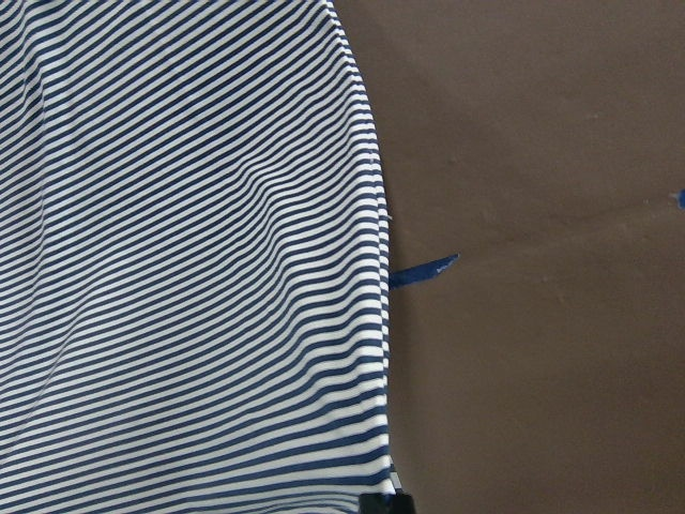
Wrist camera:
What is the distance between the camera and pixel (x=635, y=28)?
Its depth is about 9.6 in.

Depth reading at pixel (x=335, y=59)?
About 10.8 in.

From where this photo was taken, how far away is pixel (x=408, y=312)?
Roughly 12.1 in from the viewpoint.

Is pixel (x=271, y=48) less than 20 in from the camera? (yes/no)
yes

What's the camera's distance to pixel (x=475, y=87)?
Approximately 10.6 in.

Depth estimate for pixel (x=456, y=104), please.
Depth: 10.8 in.

